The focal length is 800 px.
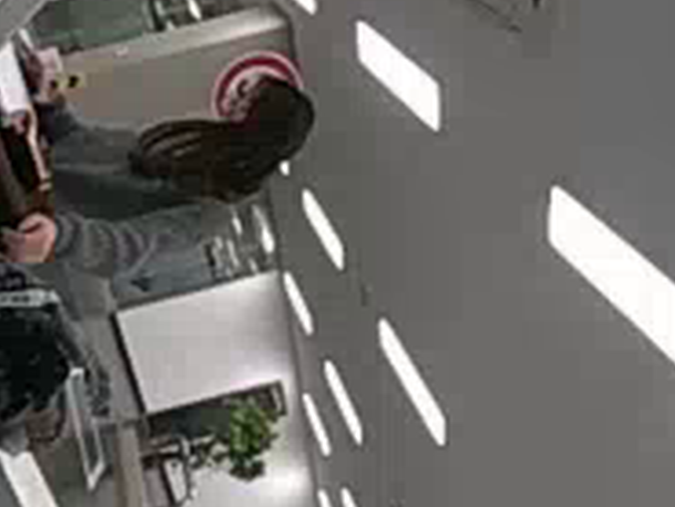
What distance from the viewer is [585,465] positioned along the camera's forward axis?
3742 mm

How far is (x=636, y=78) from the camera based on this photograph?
9.388ft

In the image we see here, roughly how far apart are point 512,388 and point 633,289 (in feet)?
5.022

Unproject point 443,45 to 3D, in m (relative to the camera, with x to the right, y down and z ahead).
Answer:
(0.525, -1.088, 4.431)

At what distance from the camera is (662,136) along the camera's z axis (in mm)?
2775

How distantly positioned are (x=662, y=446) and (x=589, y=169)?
107.1 centimetres

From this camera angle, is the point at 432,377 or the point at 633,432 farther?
the point at 432,377

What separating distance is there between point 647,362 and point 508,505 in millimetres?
2031

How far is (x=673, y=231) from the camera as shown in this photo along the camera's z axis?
279.8 cm

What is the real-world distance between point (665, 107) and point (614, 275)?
679 millimetres

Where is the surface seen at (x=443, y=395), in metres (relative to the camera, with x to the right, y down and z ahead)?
(0.690, 0.977, 5.534)

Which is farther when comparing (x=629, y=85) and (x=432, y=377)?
(x=432, y=377)

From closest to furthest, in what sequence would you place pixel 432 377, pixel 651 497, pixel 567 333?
1. pixel 651 497
2. pixel 567 333
3. pixel 432 377

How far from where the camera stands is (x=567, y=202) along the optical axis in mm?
3397

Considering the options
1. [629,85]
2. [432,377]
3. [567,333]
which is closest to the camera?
[629,85]

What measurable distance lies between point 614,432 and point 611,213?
941 mm

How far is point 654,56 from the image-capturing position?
274.0 centimetres

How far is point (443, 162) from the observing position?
472.7cm

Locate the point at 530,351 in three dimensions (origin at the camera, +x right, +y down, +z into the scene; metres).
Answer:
(0.926, 0.496, 4.102)

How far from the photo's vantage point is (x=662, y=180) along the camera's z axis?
2.812 metres

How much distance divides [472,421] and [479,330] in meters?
0.757

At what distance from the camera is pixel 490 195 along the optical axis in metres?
4.206

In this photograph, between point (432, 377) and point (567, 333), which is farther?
point (432, 377)
